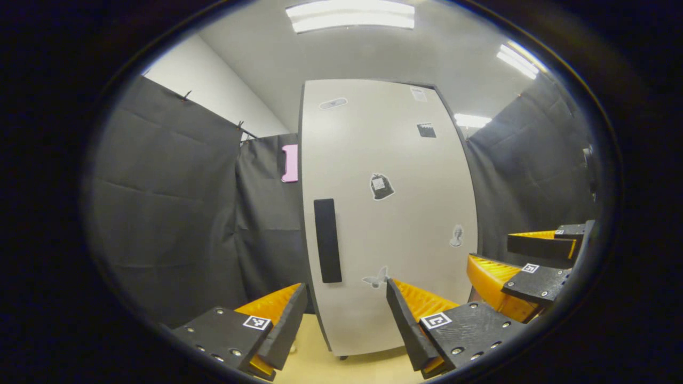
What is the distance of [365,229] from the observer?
10.31 inches

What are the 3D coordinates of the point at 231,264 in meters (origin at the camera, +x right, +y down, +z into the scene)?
(-0.681, 0.502, 0.827)

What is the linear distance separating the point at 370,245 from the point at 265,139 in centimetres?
137.7

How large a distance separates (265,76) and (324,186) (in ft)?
8.116

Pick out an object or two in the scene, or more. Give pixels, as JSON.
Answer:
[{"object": "cabinet door", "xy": [384, 214]}]

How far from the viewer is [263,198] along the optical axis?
106.0 centimetres

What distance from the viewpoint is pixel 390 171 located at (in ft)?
0.908

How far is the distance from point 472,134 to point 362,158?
148.4cm

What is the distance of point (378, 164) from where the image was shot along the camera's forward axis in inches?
11.00

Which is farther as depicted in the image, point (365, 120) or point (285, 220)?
point (285, 220)

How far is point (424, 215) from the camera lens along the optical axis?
262 millimetres

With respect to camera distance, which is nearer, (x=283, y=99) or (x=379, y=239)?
(x=379, y=239)

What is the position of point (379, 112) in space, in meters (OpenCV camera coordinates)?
(0.078, -0.186, 0.299)

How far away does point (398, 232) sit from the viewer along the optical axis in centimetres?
25.9

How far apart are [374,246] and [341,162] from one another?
0.167m

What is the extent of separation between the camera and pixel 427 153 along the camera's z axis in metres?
0.281

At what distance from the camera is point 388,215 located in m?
0.264
